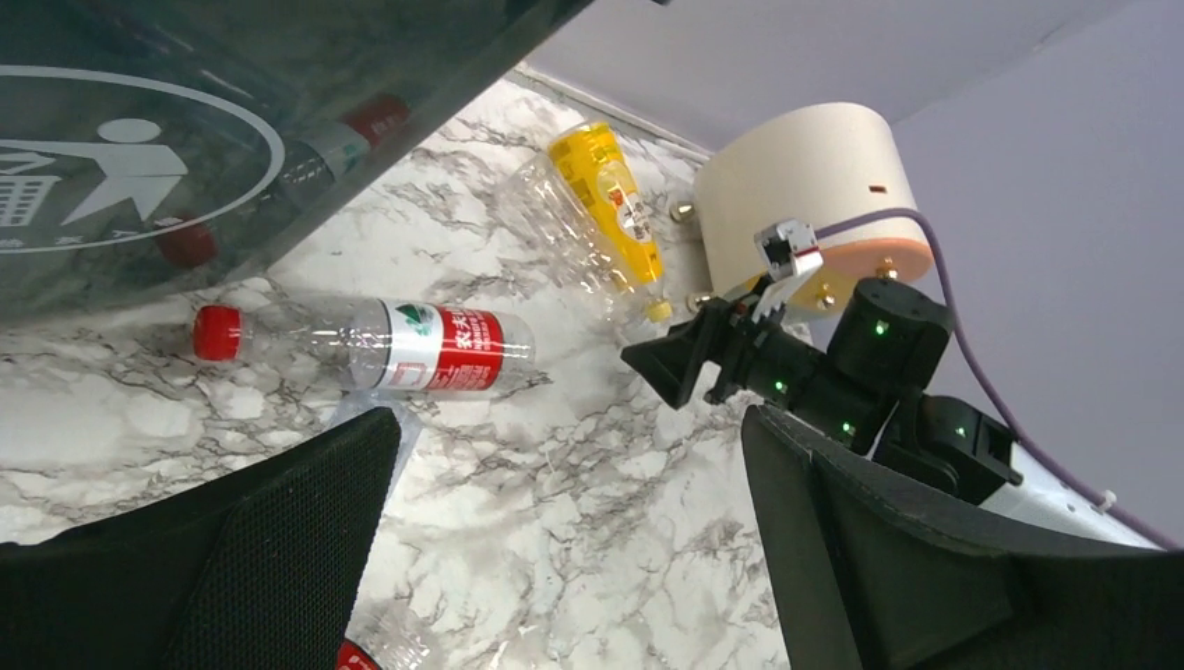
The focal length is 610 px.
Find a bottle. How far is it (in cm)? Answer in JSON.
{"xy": [346, 342], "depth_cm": 42.2}
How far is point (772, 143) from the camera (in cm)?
65.1
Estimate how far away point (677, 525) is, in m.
0.625
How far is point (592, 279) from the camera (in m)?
0.641
